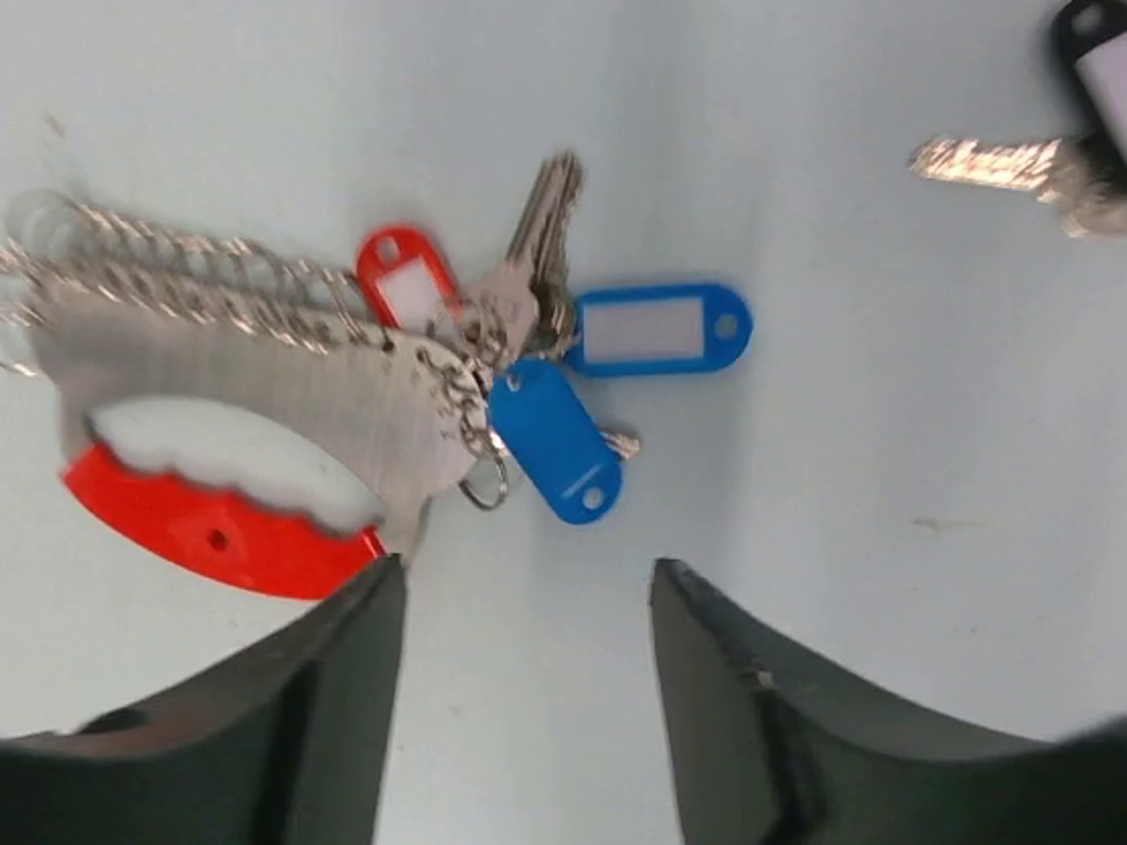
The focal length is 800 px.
The blue-capped key at (x=639, y=329) has a width of 0.9 inches.
Looking at the red grip at (x=248, y=546) and the blue-capped key at (x=639, y=329), the one further back is the red grip.
Width-wise, the blue tag at (x=540, y=418) comes in at 0.9 inches.
Measured along its longest side, the blue tag at (x=540, y=418) is about 1.8 inches.
The longest measurement of the blue-capped key at (x=639, y=329) is around 1.7 inches.
